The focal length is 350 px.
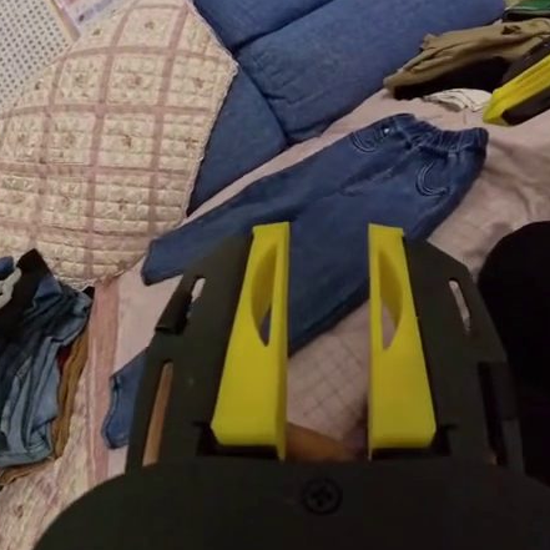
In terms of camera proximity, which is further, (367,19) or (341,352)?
(367,19)

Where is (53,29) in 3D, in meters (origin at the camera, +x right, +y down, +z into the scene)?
(-0.906, -0.893, 1.006)

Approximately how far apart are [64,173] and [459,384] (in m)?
1.013

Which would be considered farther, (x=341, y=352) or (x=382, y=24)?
(x=382, y=24)

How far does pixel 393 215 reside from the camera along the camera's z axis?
46.1 centimetres

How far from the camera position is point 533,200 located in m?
0.355

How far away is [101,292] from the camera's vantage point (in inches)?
34.61

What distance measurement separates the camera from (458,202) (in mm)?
394

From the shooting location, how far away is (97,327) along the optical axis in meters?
0.771

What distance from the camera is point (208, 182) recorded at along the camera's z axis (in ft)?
2.965

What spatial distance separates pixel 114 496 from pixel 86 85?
103.3 centimetres

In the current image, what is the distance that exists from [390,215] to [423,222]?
7.8 cm

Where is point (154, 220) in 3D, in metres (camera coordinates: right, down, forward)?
(-0.318, -0.137, 0.889)

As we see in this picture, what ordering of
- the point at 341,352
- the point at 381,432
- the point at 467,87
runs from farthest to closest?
the point at 467,87 → the point at 341,352 → the point at 381,432

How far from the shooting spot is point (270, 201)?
711mm

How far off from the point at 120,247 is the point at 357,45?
86.3 cm

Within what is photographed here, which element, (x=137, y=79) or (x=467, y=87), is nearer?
(x=467, y=87)

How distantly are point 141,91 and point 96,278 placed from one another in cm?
50.4

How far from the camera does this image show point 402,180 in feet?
1.688

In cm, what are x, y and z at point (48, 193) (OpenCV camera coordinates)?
(-62.8, -19.9, 84.6)

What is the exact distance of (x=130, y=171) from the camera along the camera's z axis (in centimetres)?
83.8

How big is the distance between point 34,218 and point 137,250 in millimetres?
317

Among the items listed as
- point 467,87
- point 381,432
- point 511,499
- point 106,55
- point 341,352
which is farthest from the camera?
point 106,55
